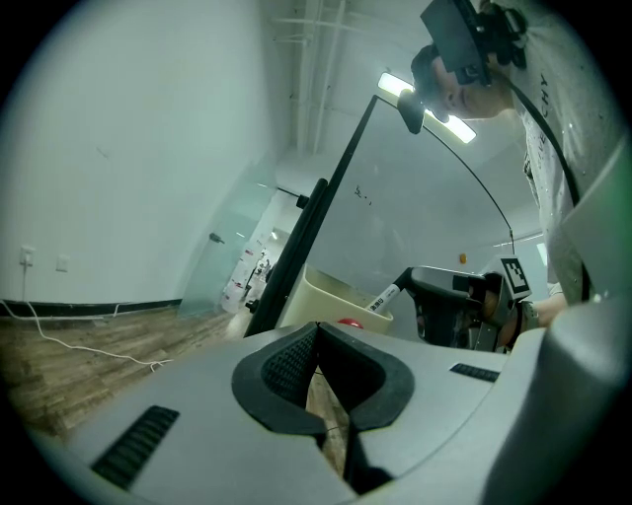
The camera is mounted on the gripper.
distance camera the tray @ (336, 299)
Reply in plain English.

Looking through the camera, the tray @ (336, 299) is about 145 millimeters away.

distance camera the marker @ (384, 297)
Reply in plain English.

Looking through the camera, the marker @ (384, 297) is about 175 millimeters away.

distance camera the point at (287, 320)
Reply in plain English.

Looking through the camera, the point at (287, 320) is about 144 millimeters away.

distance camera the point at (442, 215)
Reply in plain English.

Looking through the camera, the point at (442, 215) is about 365 millimeters away.

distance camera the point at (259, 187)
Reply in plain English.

Looking through the camera, the point at (259, 187) is about 2266 millimeters away.

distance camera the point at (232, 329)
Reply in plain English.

Looking through the camera, the point at (232, 329) is about 1805 millimeters away.

